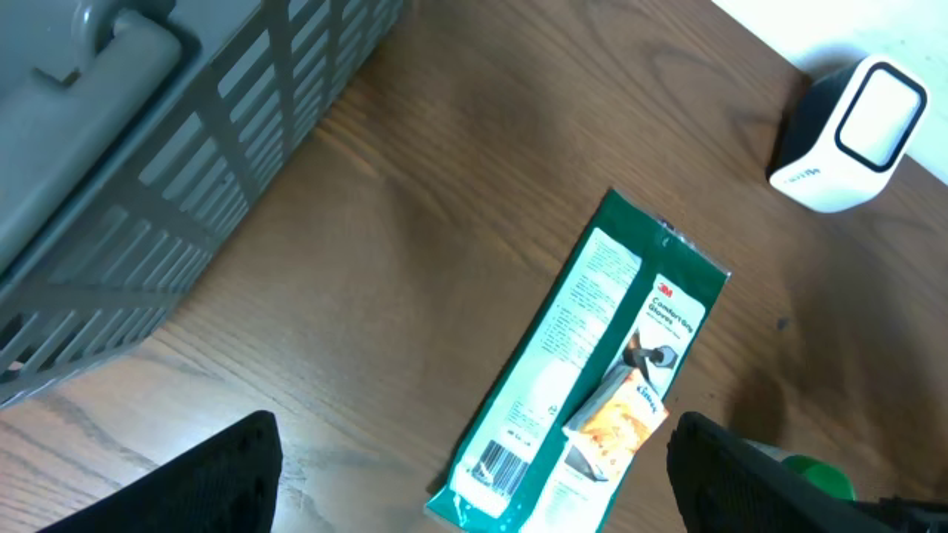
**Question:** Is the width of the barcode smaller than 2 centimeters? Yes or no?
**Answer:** No.

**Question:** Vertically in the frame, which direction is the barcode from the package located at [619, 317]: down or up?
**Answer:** Down.

